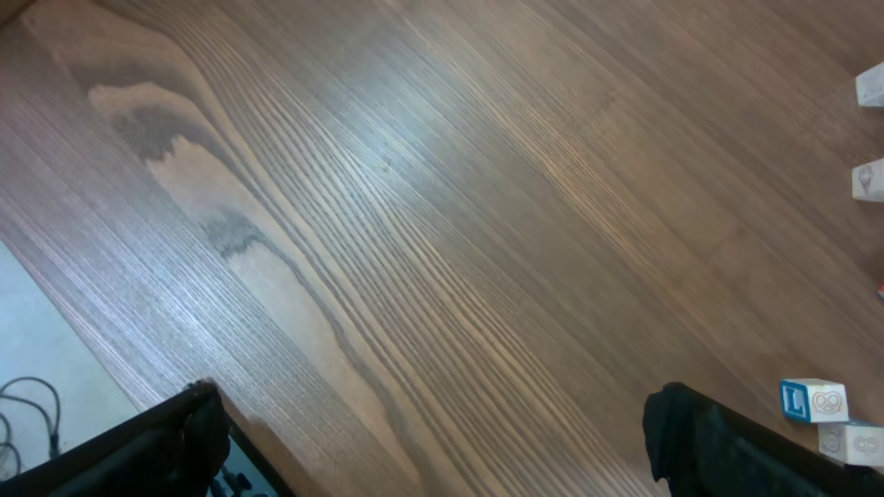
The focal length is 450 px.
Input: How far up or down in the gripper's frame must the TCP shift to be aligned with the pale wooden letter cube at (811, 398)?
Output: Down by 7.6 inches.
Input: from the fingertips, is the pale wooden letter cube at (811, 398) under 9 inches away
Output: No.
